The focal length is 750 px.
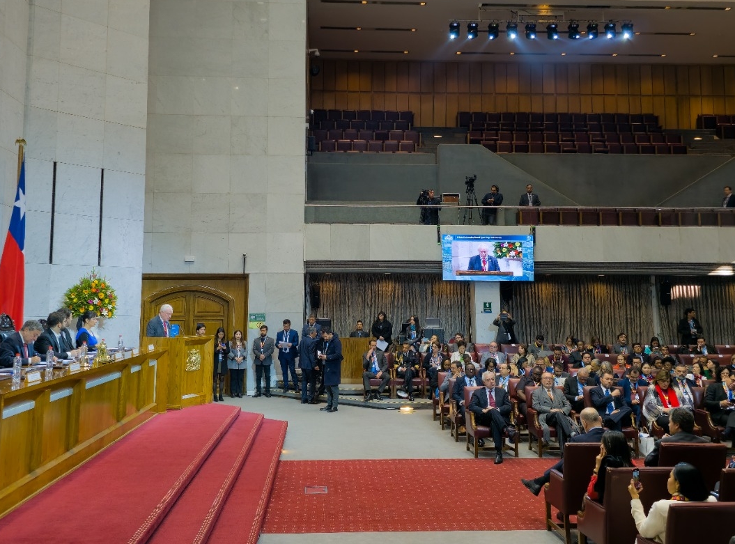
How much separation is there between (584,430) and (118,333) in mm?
8744

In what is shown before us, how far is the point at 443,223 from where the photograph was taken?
1676 centimetres

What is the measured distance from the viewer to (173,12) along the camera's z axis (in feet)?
52.1

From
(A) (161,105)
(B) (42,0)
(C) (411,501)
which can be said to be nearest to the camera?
(C) (411,501)

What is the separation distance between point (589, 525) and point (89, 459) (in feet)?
13.7

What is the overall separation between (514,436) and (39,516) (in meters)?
6.01

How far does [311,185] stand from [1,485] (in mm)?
14980

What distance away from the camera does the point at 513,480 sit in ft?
26.5

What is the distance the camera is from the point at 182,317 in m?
15.9

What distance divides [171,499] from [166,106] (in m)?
11.9

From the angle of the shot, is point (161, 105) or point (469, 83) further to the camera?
point (469, 83)

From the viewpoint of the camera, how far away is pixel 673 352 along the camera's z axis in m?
15.7

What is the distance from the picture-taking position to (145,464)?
6.60 meters

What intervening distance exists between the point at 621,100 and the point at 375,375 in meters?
17.3

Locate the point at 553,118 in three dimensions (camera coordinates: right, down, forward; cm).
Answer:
(626, -519, 2492)

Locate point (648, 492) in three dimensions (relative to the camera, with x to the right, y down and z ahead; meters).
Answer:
(1.82, 1.42, 4.96)

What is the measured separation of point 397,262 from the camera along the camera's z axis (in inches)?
656

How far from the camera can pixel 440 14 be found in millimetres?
21380

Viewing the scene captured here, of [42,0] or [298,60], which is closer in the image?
[42,0]

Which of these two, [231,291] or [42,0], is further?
[231,291]

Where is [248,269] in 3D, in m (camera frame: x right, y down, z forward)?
(-2.54, -0.05, 15.91)

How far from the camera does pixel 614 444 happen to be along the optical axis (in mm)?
5407

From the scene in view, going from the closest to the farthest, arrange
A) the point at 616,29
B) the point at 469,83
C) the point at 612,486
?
the point at 612,486, the point at 616,29, the point at 469,83
